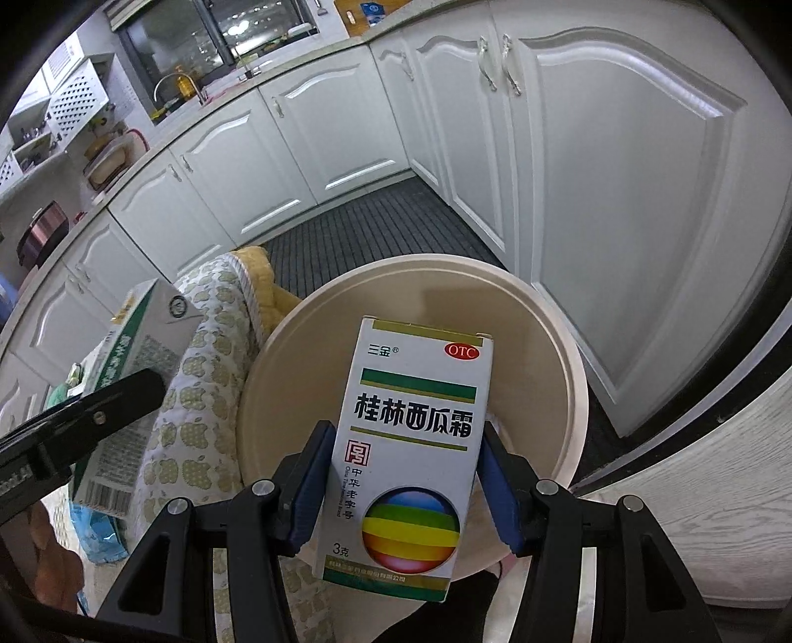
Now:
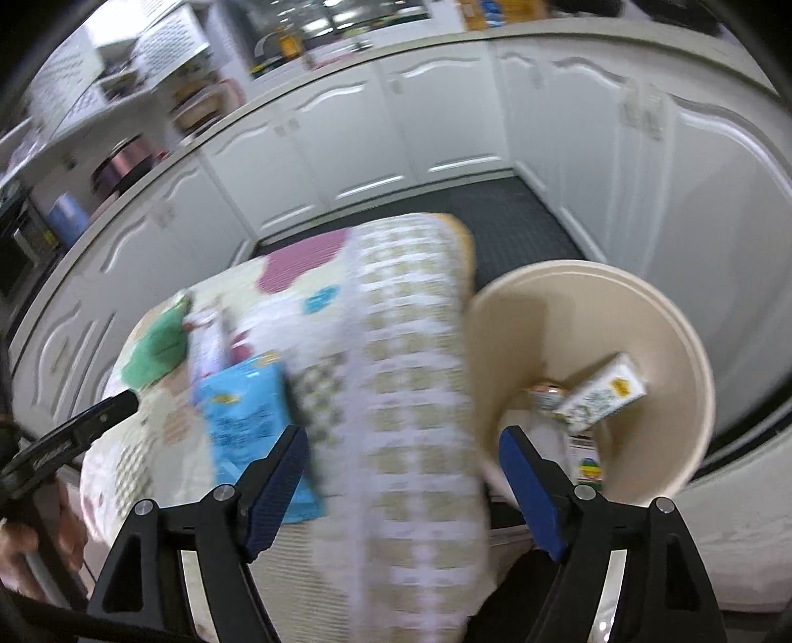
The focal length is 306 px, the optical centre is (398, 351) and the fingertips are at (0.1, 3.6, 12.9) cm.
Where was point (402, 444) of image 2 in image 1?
[153, 496]
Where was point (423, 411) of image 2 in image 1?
[166, 466]
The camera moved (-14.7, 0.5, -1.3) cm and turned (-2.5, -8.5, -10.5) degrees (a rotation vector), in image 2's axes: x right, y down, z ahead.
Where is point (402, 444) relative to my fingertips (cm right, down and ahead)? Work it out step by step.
In image 1: (153, 496)
Lens distortion: too large to triangulate
Depth ≈ 16.7 cm
Right of the camera = (x − centre x) × depth / focal length = (402 − 398) × 16.7 / 306 = 0.2 cm
Down from the camera = (y − centre y) × depth / focal length = (444 − 351) × 16.7 / 306 = 5.1 cm
From the fingertips = (right, down, depth) − fingertips = (0.2, 5.1, 16.7) − (0.1, 3.6, 12.9) = (0.1, 1.5, 3.8) cm
Between the fingers? no
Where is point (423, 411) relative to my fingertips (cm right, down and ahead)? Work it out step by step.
In image 1: (166, 466)
Lens distortion: too large to triangulate
Depth ≈ 17.7 cm
Right of the camera = (x − centre x) × depth / focal length = (423 − 398) × 17.7 / 306 = 1.4 cm
Down from the camera = (y − centre y) × depth / focal length = (411 − 351) × 17.7 / 306 = 3.5 cm
From the fingertips = (right, down, depth) − fingertips = (1.4, 3.5, 17.7) − (0.1, 3.6, 12.9) = (1.3, -0.1, 4.8) cm
Between the fingers? no
